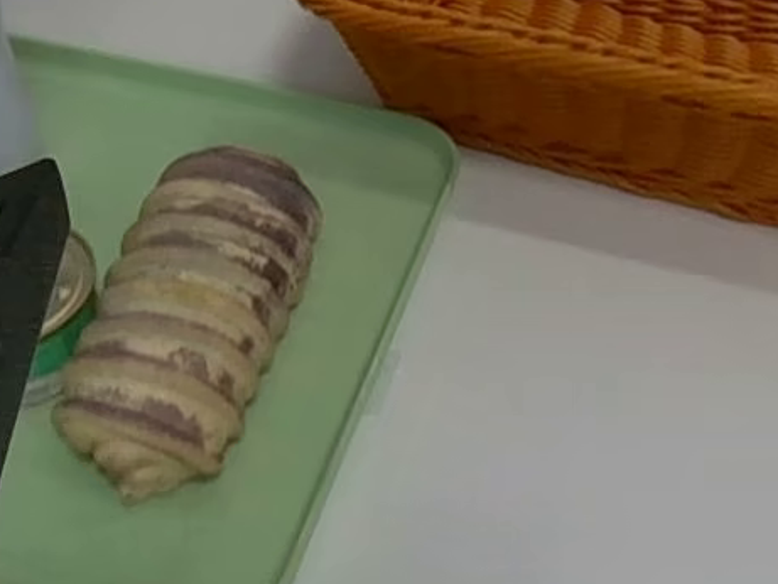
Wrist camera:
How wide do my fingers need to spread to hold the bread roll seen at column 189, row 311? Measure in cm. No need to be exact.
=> 7 centimeters.
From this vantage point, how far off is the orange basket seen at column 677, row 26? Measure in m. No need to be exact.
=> 0.58 meters.
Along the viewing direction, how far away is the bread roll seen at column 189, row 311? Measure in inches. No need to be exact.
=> 15 inches.
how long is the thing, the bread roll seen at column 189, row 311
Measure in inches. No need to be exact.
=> 5 inches.
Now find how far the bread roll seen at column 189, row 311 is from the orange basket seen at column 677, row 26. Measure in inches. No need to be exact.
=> 13 inches.
